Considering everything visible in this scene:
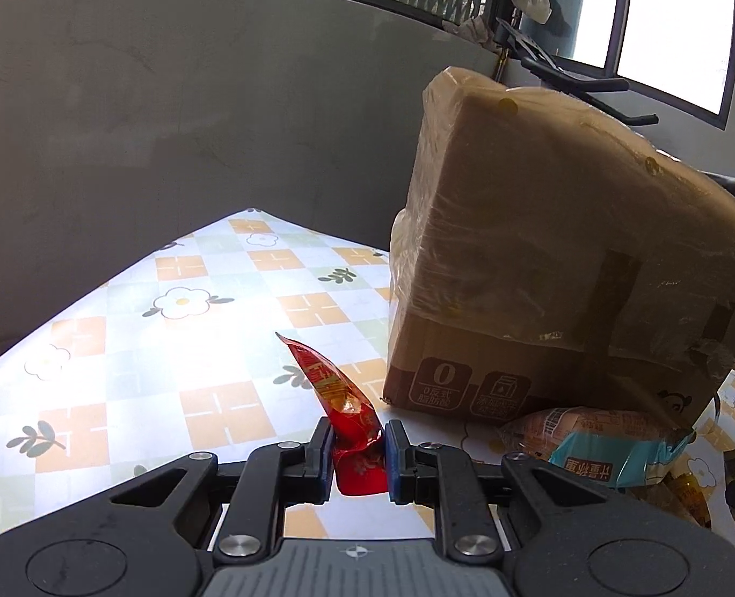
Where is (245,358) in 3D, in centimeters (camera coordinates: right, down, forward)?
(-9.5, 4.6, 30.4)

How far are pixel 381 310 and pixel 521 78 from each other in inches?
59.54

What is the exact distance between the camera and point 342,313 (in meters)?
0.382

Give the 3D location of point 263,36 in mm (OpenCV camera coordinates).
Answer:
(-269, -718, 902)

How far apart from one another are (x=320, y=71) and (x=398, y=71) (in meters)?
0.308

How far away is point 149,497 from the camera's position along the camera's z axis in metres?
0.077

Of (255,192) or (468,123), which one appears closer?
(468,123)

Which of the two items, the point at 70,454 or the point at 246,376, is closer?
the point at 70,454

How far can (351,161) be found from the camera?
50.76 inches

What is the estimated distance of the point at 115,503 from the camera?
0.218 ft

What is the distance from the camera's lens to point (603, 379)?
235 mm

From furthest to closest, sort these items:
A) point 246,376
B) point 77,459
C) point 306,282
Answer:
point 306,282 > point 246,376 > point 77,459

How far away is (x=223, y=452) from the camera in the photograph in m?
0.225

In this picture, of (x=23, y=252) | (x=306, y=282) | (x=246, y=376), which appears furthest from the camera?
(x=23, y=252)

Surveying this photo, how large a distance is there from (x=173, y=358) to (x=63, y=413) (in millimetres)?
99

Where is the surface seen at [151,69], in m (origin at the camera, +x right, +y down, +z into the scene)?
(-0.515, -0.577, 0.772)

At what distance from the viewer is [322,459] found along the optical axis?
0.104 m

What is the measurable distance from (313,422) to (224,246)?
0.940 ft

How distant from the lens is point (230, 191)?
1.070m

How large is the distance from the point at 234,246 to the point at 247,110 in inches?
27.81

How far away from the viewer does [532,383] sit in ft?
0.832

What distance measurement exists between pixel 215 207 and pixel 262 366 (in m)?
0.899

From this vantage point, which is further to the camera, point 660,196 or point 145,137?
point 145,137
